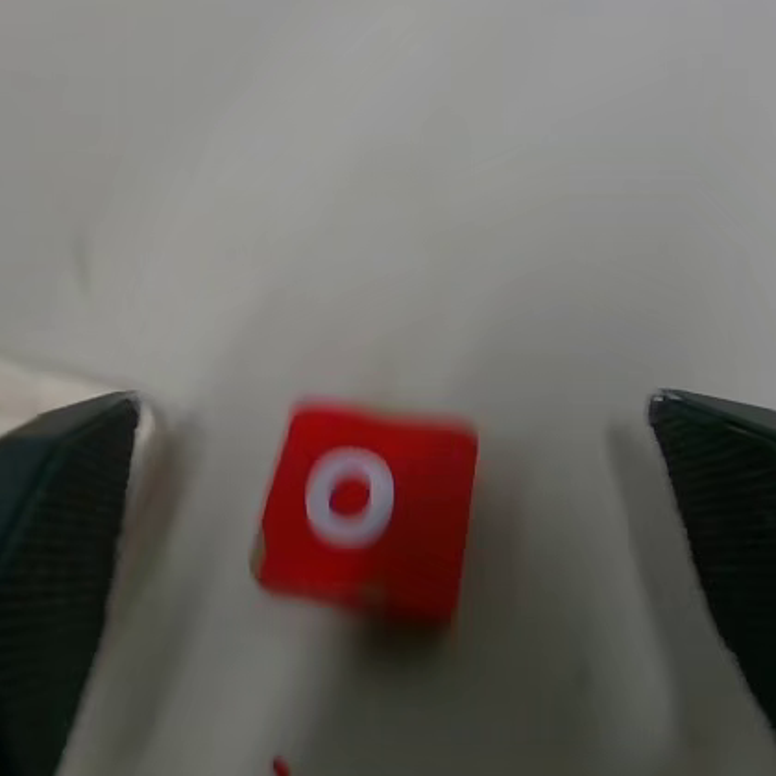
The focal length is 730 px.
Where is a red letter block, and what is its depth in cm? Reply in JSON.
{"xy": [372, 490], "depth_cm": 11.3}
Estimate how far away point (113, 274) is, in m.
0.155
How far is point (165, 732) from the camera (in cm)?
10.2
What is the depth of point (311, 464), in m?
0.117
